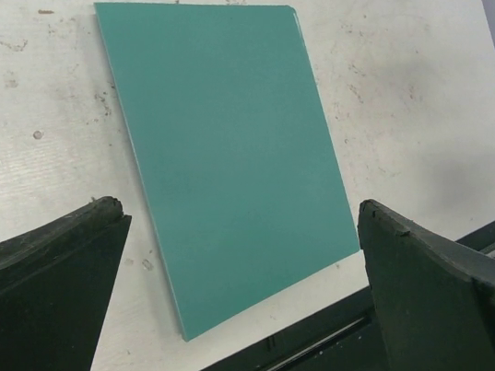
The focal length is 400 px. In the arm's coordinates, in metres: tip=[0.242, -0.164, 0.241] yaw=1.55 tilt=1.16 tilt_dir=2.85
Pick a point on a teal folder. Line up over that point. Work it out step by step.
Teal folder: pixel (210, 62)
Going straight down, the gripper lands at: (114, 225)
Gap right in the image: about 0.084 m
Gap up in the image: about 0.170 m
Image right, in the arm's axes = (cos(yaw), sin(yaw)) = (cos(1.55), sin(1.55)) = (0.021, 1.000)
Image up, in the arm's axes = (-sin(yaw), cos(yaw)) = (-1.000, 0.021)
Move = gap right * image right + gap up * image up = 0.084 * (0.021, 1.000) + 0.170 * (-1.000, 0.021) = (-0.168, 0.088) m
Goal = tip + move = (0.242, -0.164) + (-0.168, 0.088) = (0.074, -0.076) m
Distance to move = sqrt((-0.168)^2 + 0.088^2) = 0.190 m
Lined up before moving (within 0.02 m)? 0.190 >= 0.02, so no
